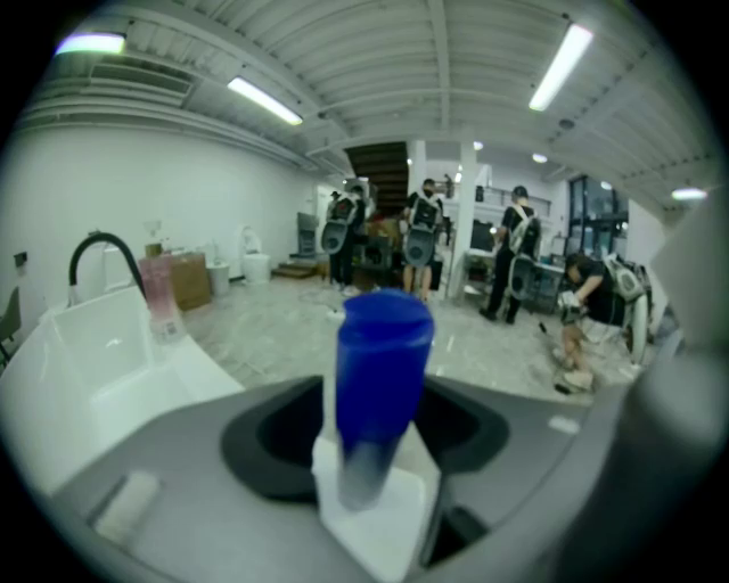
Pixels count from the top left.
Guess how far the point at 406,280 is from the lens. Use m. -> 2.25m.
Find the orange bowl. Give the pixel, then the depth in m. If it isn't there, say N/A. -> N/A
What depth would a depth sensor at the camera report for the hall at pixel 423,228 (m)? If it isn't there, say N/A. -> 1.84m.
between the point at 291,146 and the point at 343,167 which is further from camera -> The point at 343,167.
